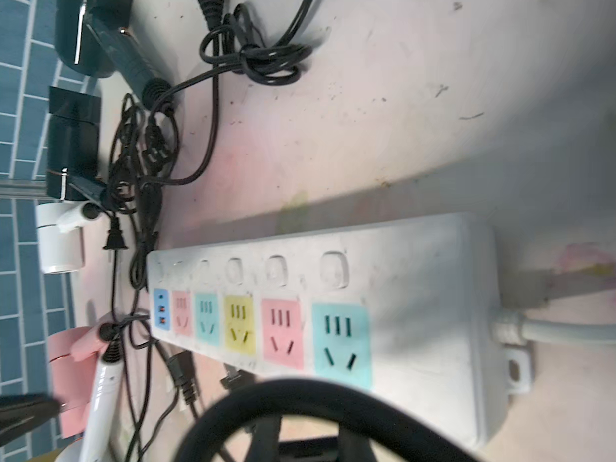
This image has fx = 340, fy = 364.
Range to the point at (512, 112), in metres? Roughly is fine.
Looks like 0.13 m.
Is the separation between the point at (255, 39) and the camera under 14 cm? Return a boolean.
false
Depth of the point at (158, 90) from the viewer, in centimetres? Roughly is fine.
Roughly 32 cm from the viewpoint.
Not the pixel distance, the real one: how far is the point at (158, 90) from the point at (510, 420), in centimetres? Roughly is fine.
35 cm
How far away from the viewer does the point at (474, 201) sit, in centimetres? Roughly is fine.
14 cm, roughly.
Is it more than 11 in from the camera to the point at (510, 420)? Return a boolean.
false
